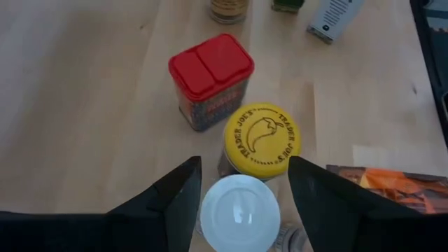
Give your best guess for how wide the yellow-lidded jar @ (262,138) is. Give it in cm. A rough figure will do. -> 5cm
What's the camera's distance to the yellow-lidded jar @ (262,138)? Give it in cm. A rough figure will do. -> 14cm
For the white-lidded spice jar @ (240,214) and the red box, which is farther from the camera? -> the red box
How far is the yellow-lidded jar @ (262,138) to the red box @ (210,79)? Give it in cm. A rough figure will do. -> 7cm
